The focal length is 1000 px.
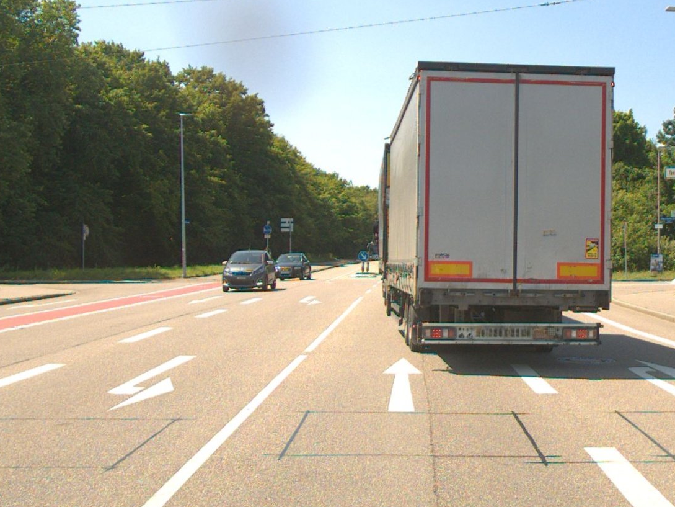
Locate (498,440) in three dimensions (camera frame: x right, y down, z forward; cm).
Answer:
(131, 145, 809)

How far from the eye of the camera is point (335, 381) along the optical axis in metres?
11.5

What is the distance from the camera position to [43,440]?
26.9 ft

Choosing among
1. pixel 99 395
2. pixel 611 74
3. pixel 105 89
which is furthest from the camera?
pixel 105 89

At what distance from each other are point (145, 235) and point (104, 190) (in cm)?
465

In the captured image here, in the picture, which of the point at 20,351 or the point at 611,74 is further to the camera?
the point at 20,351

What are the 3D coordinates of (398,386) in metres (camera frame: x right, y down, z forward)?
(0.69, 1.41, 11.19)

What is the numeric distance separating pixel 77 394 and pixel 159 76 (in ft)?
231

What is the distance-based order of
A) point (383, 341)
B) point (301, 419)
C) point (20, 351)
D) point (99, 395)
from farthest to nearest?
point (383, 341), point (20, 351), point (99, 395), point (301, 419)

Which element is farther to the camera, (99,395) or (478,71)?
(478,71)

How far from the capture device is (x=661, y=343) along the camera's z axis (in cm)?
1684

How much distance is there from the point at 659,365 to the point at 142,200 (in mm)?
62239

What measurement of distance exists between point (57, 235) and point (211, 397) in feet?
188

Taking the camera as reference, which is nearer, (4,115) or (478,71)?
(478,71)

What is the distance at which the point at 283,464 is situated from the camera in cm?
722

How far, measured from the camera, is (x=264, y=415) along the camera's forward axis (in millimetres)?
9256

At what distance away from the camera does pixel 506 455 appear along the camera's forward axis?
7362mm

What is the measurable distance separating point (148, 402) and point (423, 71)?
4993 mm

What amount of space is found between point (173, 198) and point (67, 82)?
45.5 feet

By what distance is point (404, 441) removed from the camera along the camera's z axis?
802cm

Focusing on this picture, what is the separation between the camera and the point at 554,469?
22.5 ft

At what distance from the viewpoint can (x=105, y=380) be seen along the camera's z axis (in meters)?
11.9

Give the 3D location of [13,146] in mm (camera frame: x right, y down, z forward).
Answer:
(-18521, -5906, 59581)
